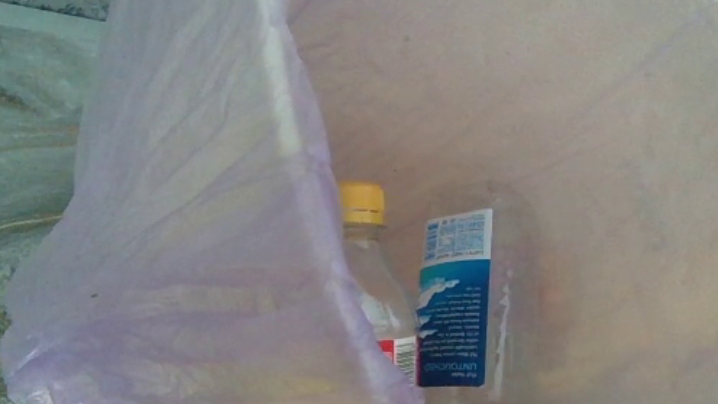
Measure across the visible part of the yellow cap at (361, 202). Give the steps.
Actual span ≈ 1.7 cm
Opposite edges: (361, 183), (361, 223)
Span in the image = 223 - 183 = 40 px
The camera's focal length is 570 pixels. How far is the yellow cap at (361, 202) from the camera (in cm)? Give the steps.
Distance = focal length · actual span / span in the image = 570 · 1.7 / 40 = 24.2 cm
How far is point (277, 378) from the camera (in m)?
0.072
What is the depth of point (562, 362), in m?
0.294
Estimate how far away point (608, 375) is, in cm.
28.2
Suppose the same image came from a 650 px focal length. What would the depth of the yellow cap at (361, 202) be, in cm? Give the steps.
Distance = focal length · actual span / span in the image = 650 · 1.7 / 40 = 27.6 cm
